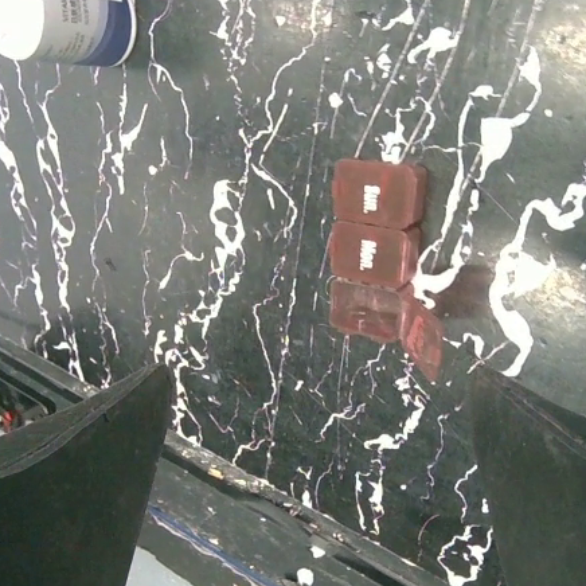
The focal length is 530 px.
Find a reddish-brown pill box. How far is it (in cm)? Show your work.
Pixel: (377, 194)
Opposite edges: (334, 190), (424, 198)
Size in the image = sqrt((424 - 334)^2 + (198 - 190)^2) = 90 px
Real size: about 4.2 cm
Distance = focal length * real size / size in the image = 530 * 4.2 / 90 = 24.7 cm
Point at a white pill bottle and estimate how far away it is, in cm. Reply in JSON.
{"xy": [54, 20], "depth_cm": 26.1}
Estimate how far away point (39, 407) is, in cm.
49.1
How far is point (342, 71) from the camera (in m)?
0.253
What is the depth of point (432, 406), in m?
0.286
